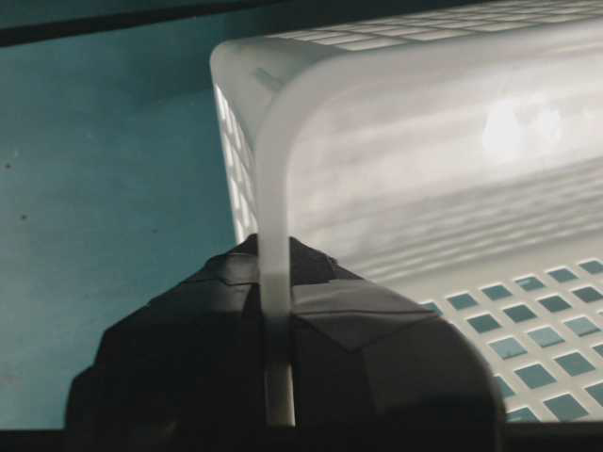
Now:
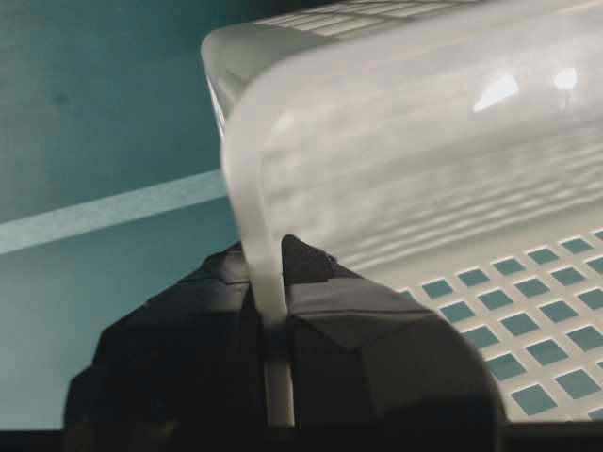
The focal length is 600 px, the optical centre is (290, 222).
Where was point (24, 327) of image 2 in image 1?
out of view
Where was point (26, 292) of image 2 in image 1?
out of view
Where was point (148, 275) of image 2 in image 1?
out of view
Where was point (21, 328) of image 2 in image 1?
out of view
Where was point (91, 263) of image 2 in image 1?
out of view
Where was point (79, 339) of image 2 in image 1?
out of view
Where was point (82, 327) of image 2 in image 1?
out of view
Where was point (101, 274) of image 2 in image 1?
out of view
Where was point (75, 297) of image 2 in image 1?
out of view
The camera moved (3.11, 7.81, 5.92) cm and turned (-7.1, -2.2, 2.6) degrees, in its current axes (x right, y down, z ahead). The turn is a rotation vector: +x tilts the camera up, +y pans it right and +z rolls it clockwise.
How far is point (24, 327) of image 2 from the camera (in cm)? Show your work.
In image 1: out of view, so can't triangulate
Depth by eye ≈ 25.6 cm
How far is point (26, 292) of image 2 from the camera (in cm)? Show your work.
In image 1: out of view, so can't triangulate
Depth by eye ≈ 24.9 cm
